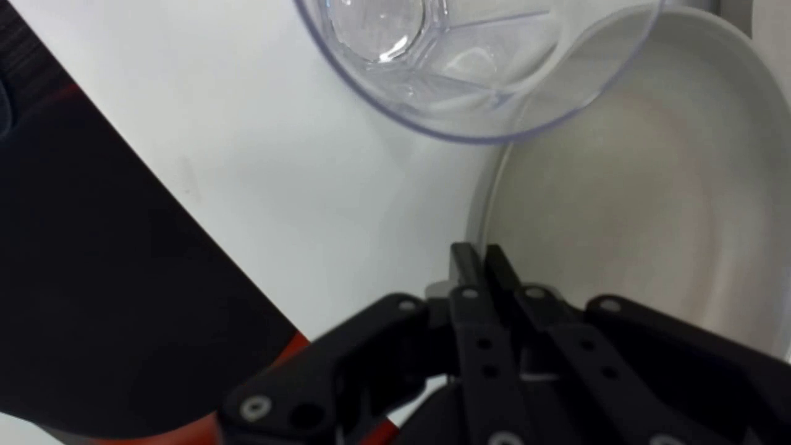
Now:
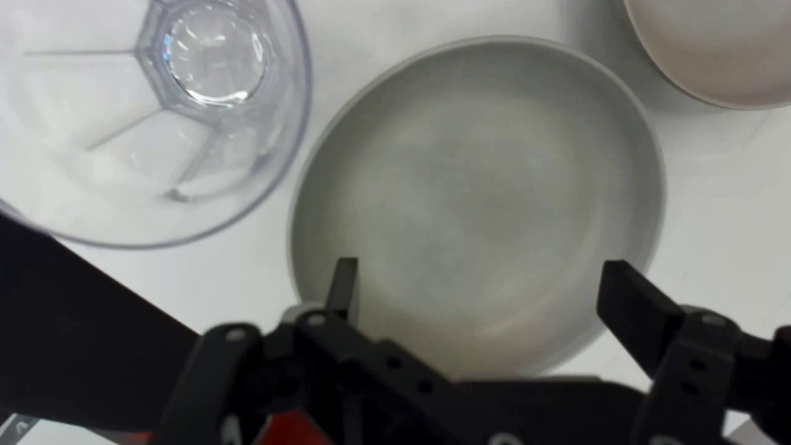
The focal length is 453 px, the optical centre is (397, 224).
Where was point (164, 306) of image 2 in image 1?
[250, 274]
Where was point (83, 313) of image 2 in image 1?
[78, 294]
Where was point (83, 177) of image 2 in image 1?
[206, 114]
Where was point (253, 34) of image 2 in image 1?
out of view
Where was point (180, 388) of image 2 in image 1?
on the gripper
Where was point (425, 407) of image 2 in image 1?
on the gripper
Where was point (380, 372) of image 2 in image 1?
on the gripper
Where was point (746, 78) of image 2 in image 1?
out of view
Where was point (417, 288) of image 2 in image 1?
hidden
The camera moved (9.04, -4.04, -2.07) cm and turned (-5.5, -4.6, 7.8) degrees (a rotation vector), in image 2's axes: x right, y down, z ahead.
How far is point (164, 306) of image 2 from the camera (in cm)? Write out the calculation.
Same point in image 1: (250, 274)
Lens distortion: small
Corrected for the turn = (250, 274) rotated by (5.5, 4.6, -7.8) degrees = (295, 246)
Parallax in x = 295 − 164 = 131 px
Pixels from centre = 295 − 397 = -102 px
Depth = (focal length × move right − pixels from centre × move ahead) / parallax = (453 × 9.04 − (-102) × (-2.07)) / 131 = (4095.12 − 211.14) / 131 = 3883.98 / 131 = 29.6 cm
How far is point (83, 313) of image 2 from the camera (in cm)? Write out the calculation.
Same point in image 1: (78, 294)
Lens distortion: small
Corrected for the turn = (78, 294) rotated by (5.5, 4.6, -7.8) degrees = (142, 285)
Parallax in x = 142 − 83 = 59 px
Pixels from centre = 142 − 397 = -255 px
Depth = (focal length × move right − pixels from centre × move ahead) / parallax = (453 × 9.04 − (-255) × (-2.07)) / 59 = (4095.12 − 527.85) / 59 = 3567.27 / 59 = 60.5 cm
